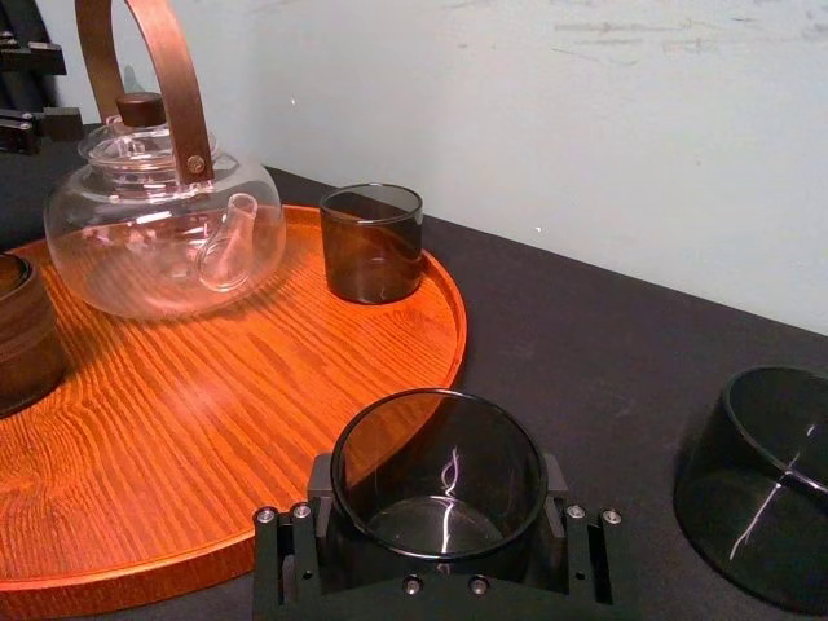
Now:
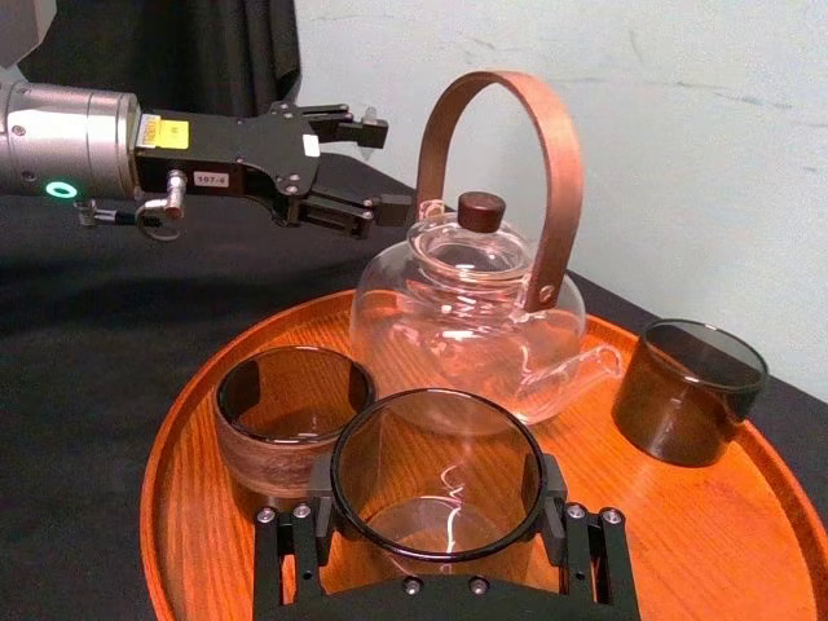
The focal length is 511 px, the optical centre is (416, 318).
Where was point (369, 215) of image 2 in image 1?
[27, 126]
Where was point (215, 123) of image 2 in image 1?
out of view
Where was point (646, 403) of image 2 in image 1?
[337, 261]
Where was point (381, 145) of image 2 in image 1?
[63, 71]
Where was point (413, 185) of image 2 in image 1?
hidden
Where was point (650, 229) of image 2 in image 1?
[376, 132]
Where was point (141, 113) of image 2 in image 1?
out of view
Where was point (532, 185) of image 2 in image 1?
[281, 115]
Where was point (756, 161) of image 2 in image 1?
[429, 49]
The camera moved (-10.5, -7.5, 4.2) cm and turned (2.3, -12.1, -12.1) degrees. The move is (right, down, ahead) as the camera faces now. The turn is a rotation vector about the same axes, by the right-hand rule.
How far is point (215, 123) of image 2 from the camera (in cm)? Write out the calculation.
Same point in image 1: out of view, so can't triangulate
Estimated depth ~ 29.8 cm
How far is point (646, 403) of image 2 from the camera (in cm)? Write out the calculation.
Same point in image 1: (337, 261)
Lens distortion: small
Corrected for the turn = (337, 261) rotated by (-2.3, 12.1, 12.1) degrees = (456, 278)
Disparity in x = 456 - 646 = -190 px
Pixels from centre = 456 - 416 = 40 px
Depth = (focal length * move right - pixels from centre * move ahead) / disparity = (511 * (-10.5) - 40 * 4.2) / (-190) = (-5365.5 - 168) / (-190) = -5533.5 / (-190) = 29.1 cm
